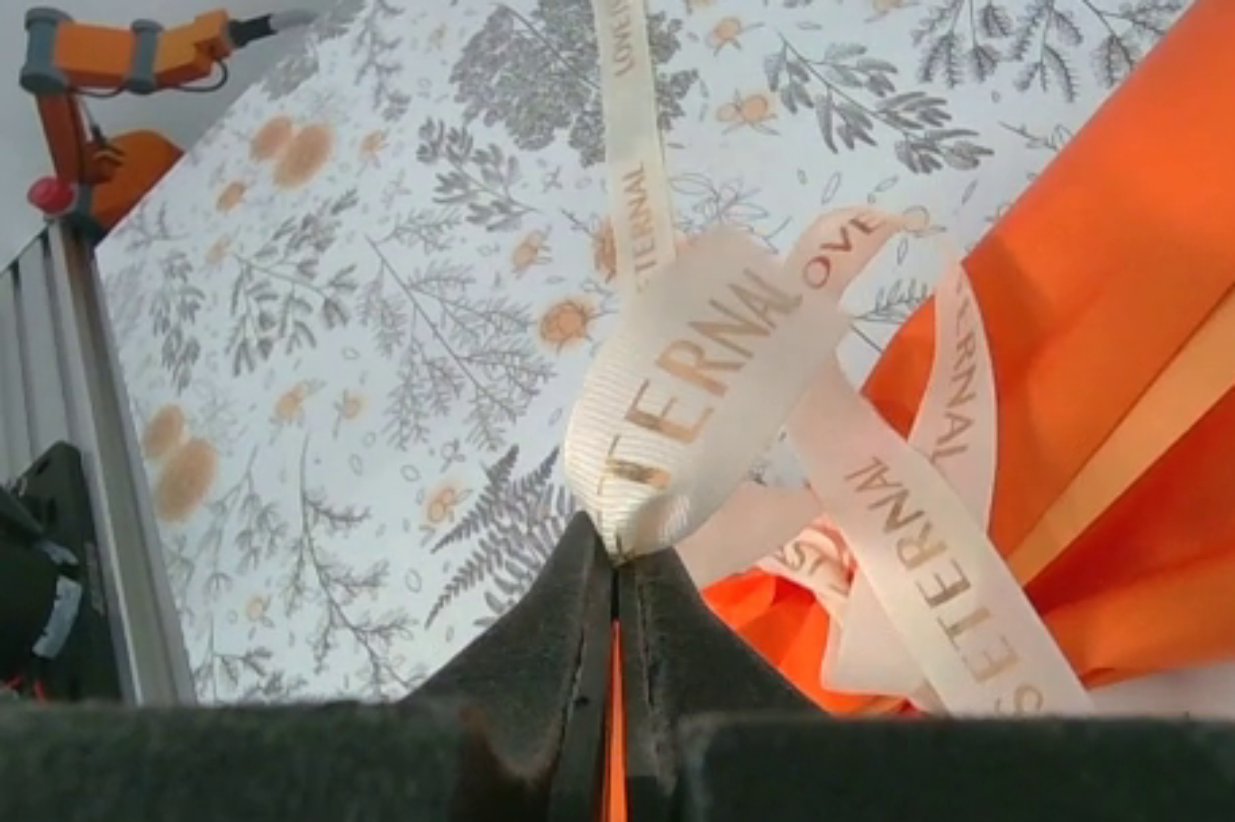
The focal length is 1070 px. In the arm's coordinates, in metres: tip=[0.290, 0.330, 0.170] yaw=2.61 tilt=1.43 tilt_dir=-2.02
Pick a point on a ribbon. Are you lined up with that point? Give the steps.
Ribbon: at (693, 398)
Going straight down, the gripper lands at: (943, 762)
Offset right in the picture ≈ 0.019 m (as if seen from straight overhead; perspective puts the point's pixel left of the landing spot)
Offset up in the picture ≈ 0.010 m
Picture right, in the arm's axes = (cos(yaw), sin(yaw)) = (cos(2.61), sin(2.61)) = (-0.862, 0.507)
Picture up, in the arm's axes = (-sin(yaw), cos(yaw)) = (-0.507, -0.862)
Move = offset right · picture right + offset up · picture up = 0.019 · (-0.862, 0.507) + 0.010 · (-0.507, -0.862) = (-0.021, 0.001) m
New position = tip + move = (0.290, 0.330) + (-0.021, 0.001) = (0.269, 0.331) m
Length of the move = √((-0.021)² + 0.001²) = 0.021 m
Lined up (within 0.02 m)? 0.021 ≥ 0.02, so no
